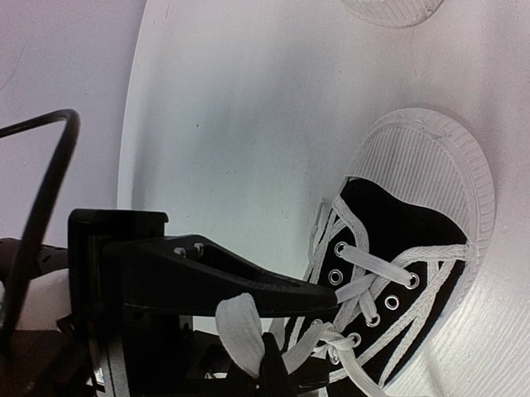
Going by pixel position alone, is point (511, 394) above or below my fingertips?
below
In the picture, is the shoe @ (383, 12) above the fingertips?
yes
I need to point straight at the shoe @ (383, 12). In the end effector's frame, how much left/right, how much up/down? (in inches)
right 2.9in, up 5.0in
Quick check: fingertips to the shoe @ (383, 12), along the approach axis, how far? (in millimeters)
approximately 109mm
